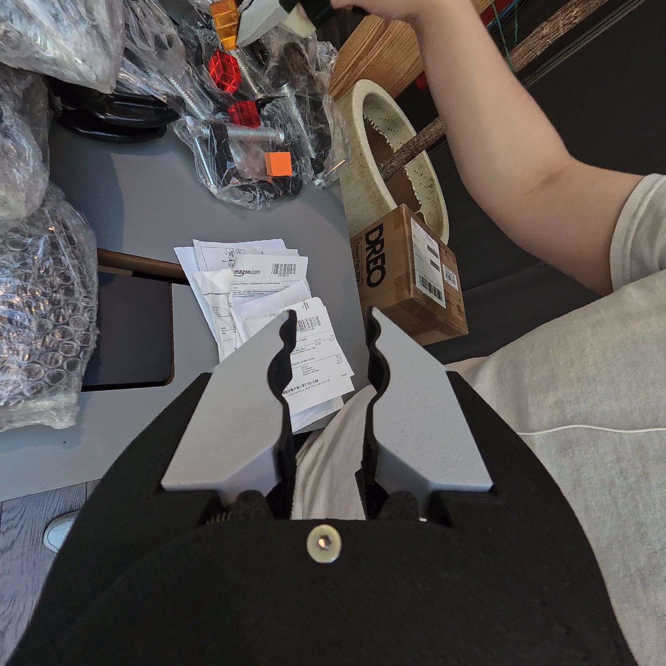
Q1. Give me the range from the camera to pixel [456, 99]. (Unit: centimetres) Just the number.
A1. 33.2

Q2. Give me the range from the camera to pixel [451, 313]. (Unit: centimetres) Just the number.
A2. 56.7

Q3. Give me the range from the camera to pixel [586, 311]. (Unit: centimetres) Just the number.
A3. 25.1

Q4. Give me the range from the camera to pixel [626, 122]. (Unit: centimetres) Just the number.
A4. 139.0

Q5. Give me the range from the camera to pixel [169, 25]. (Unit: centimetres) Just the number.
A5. 29.2

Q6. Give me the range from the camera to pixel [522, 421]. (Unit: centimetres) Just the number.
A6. 21.1

